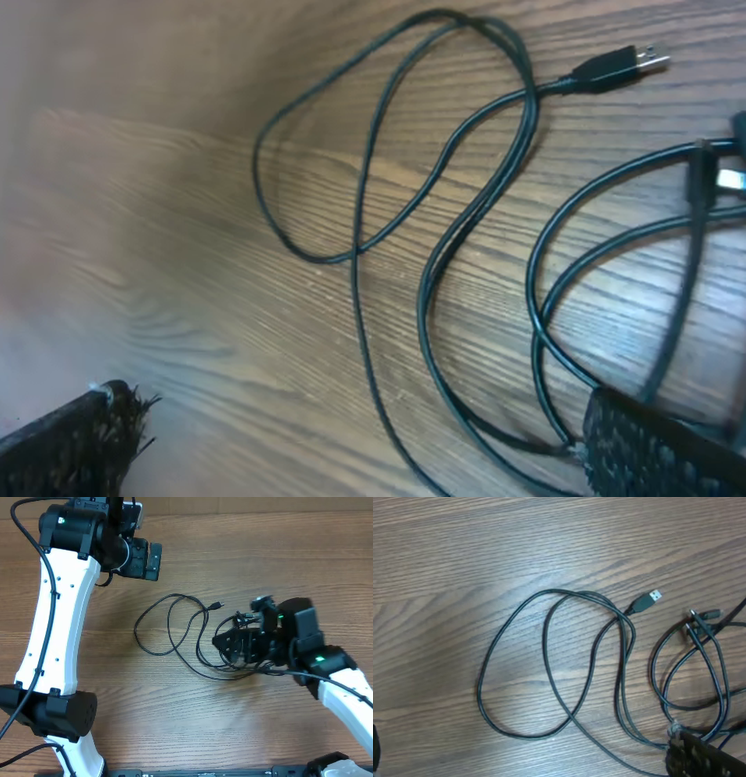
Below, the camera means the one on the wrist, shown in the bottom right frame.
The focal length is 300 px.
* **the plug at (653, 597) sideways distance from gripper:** 16 cm to the right
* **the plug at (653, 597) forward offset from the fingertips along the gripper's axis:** 28 cm
